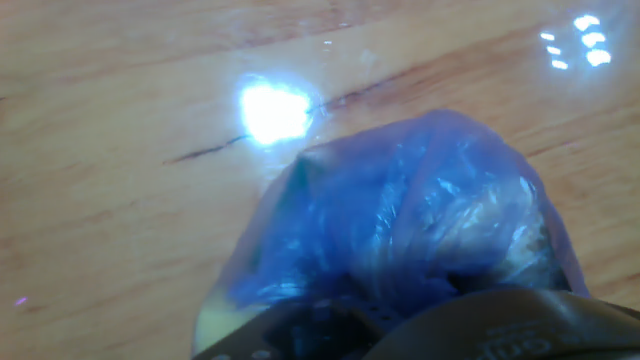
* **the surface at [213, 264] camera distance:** 276 mm
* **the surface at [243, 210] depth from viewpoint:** 277 mm
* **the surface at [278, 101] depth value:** 277 mm
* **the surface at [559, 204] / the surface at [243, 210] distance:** 198 mm
